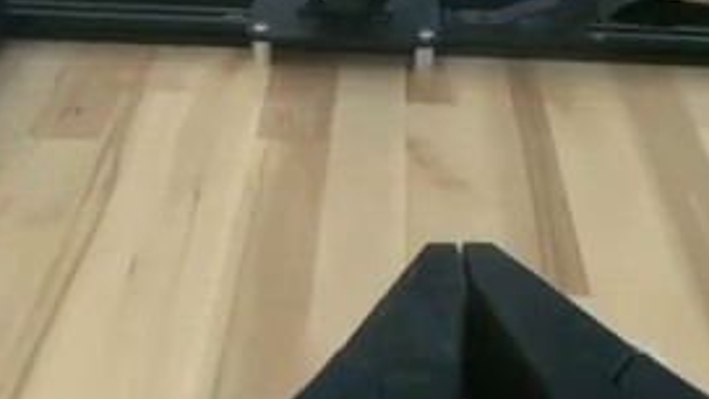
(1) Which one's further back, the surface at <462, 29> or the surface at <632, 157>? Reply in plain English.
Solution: Probably the surface at <462, 29>.
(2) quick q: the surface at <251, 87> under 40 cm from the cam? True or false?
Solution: False
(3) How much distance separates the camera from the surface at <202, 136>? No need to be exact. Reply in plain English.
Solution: It's roughly 49 cm from the lens.
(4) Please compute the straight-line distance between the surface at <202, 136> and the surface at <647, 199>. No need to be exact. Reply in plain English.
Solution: Somewhere around 25 cm.
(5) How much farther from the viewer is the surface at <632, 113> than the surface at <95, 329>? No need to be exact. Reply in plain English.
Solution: Roughly 13 cm.
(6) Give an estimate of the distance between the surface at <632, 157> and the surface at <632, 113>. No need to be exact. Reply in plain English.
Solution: That's roughly 5 cm.
